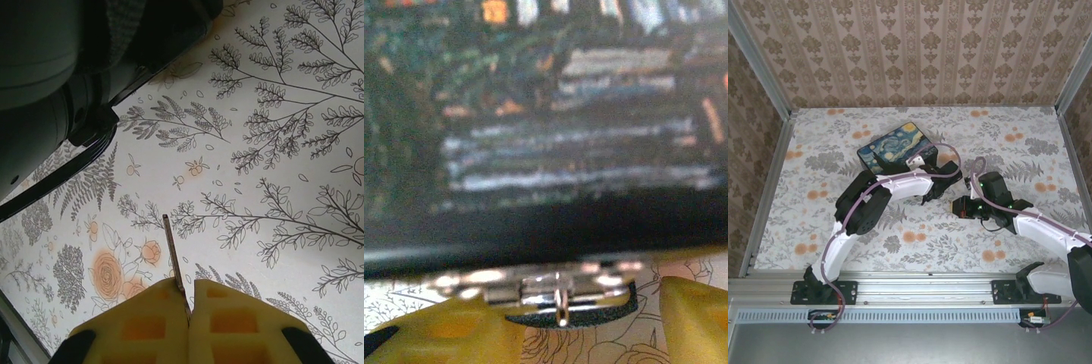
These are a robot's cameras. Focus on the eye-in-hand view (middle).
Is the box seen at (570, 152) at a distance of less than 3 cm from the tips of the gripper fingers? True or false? False.
